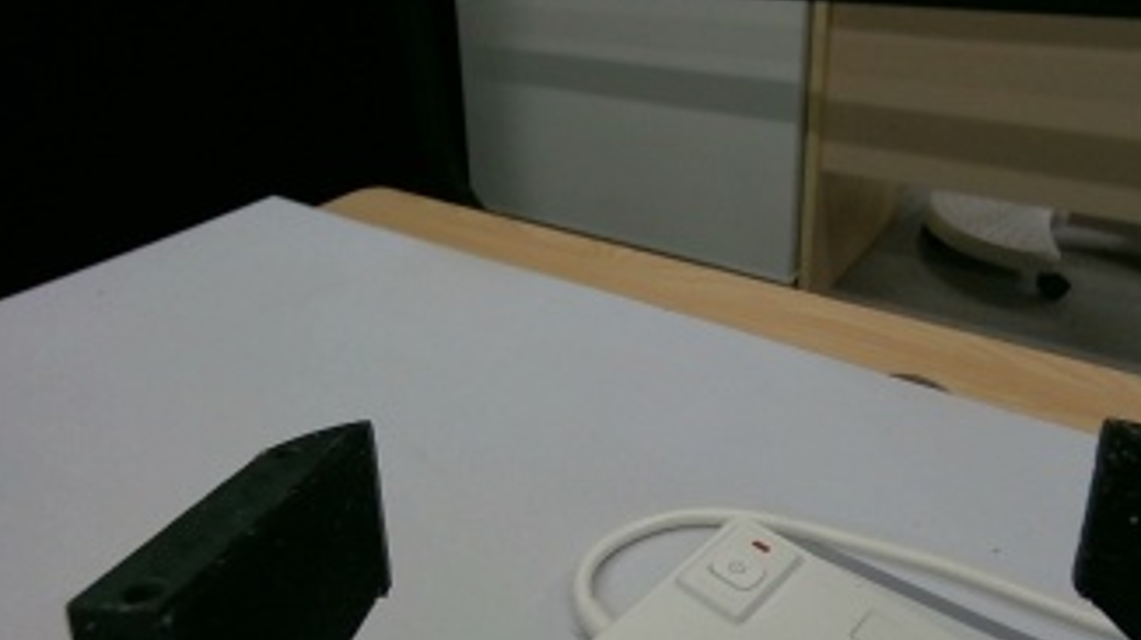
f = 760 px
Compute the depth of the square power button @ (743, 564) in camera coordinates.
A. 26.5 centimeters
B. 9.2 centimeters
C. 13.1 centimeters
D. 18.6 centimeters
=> A. 26.5 centimeters
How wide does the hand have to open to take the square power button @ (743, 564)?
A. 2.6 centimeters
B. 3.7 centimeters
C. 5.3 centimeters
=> A. 2.6 centimeters
